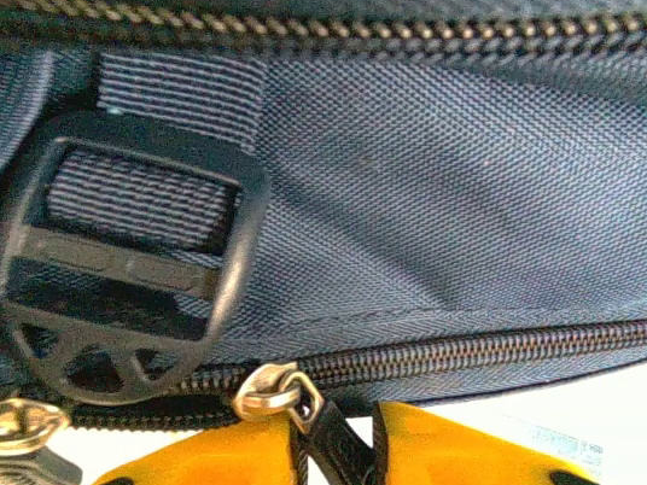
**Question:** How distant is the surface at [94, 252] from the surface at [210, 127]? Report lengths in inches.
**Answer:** 1.0 inches

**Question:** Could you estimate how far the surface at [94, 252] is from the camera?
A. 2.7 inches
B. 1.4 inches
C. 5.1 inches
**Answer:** A

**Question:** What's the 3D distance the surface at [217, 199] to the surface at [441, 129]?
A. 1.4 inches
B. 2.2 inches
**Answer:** A

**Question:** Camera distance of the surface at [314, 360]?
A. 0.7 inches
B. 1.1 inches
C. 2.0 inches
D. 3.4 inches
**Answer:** D

